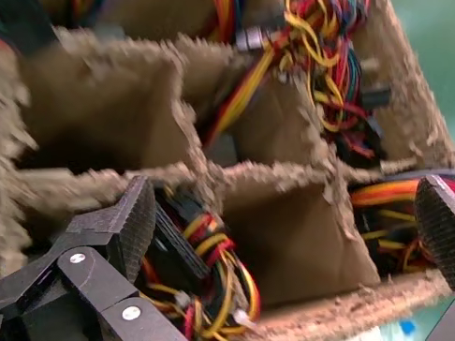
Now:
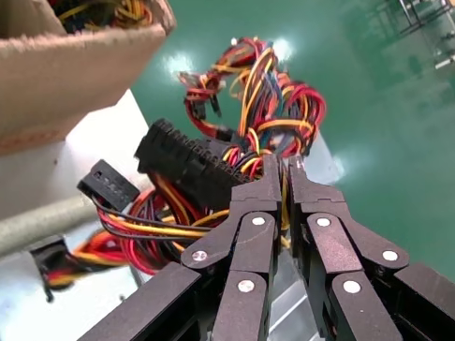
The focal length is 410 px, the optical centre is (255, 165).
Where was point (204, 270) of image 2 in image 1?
on the gripper
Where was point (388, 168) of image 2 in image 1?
out of view
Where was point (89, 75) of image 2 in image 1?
hidden
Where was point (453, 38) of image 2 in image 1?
out of view
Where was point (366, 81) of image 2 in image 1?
out of view
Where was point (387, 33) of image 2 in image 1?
out of view
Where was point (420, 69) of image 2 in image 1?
out of view
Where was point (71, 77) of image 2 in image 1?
hidden
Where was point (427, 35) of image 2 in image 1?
out of view
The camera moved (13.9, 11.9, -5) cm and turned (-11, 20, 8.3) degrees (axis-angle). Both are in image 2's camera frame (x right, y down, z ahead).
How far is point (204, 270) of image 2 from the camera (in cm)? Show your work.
Same point in image 1: it moves with the camera, so can't triangulate
Depth by eye ≈ 9.8 cm
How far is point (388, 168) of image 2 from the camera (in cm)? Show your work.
Same point in image 1: out of view, so can't triangulate
Depth by eye ≈ 300.4 cm
